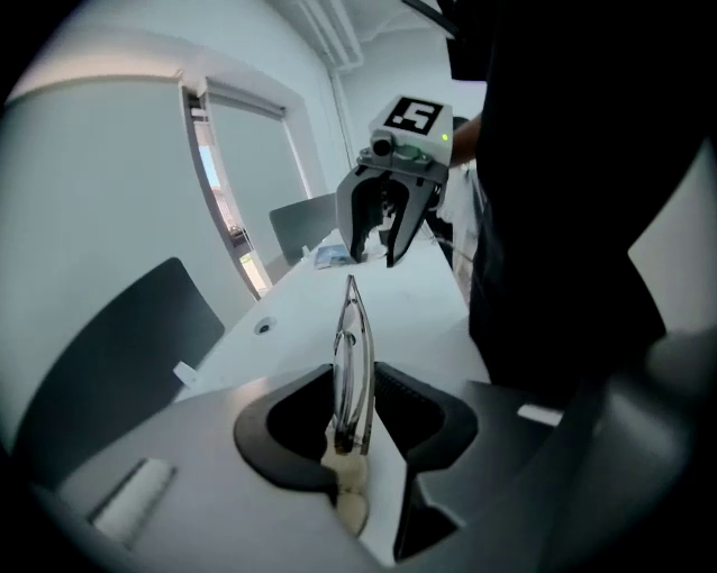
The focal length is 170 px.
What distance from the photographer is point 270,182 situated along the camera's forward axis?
31.28 inches

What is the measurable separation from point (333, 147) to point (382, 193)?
164.1 centimetres

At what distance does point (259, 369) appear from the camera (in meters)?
0.296

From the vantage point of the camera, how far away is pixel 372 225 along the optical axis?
20.5 centimetres

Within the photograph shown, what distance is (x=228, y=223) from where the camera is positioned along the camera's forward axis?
2.164ft

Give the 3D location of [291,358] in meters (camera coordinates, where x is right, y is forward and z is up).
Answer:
(-0.132, 0.308, -0.144)

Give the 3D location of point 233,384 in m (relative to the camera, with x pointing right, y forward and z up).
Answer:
(-0.250, 0.266, -0.200)

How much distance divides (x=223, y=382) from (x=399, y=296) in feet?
1.457

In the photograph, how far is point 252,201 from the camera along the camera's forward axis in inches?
27.38

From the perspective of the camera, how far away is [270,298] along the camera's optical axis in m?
0.515

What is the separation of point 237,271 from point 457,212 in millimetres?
1081

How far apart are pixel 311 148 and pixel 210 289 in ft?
3.657

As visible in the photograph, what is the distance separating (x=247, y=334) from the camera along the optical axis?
0.386 m

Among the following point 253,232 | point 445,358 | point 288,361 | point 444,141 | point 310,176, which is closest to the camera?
point 444,141

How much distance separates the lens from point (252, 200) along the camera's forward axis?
0.696m

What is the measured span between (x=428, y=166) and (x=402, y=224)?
7.9cm

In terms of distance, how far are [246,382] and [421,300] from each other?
0.409 meters

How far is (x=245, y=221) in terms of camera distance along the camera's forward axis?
0.671m

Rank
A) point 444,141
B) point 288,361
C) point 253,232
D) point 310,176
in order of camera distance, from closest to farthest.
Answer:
1. point 444,141
2. point 288,361
3. point 253,232
4. point 310,176

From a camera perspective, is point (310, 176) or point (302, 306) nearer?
point (302, 306)

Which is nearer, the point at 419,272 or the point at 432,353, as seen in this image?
the point at 432,353

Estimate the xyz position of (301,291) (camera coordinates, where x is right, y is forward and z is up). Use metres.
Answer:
(-0.177, 0.512, -0.016)

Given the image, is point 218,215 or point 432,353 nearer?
point 432,353
